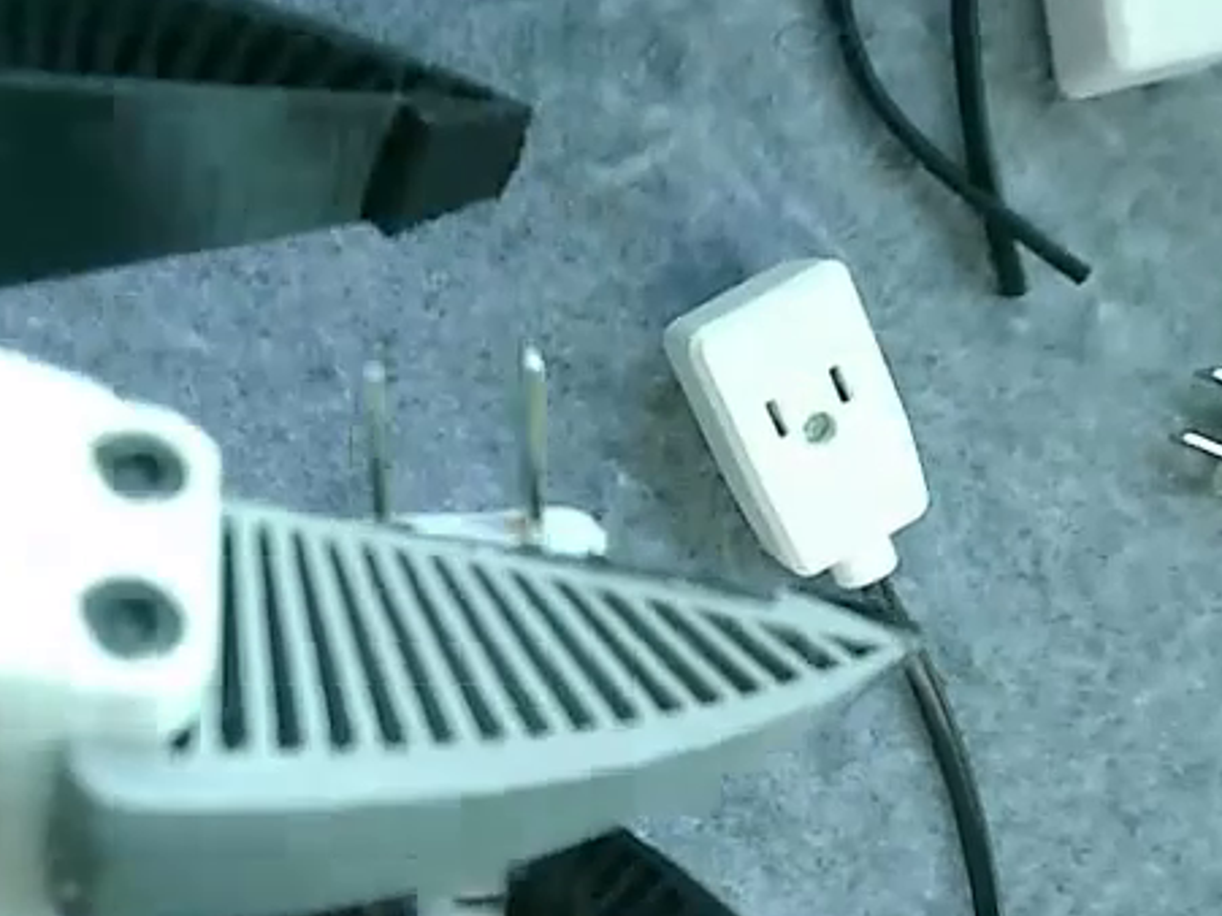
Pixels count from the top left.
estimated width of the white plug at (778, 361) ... 3.1cm
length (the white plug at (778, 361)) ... 5.6cm
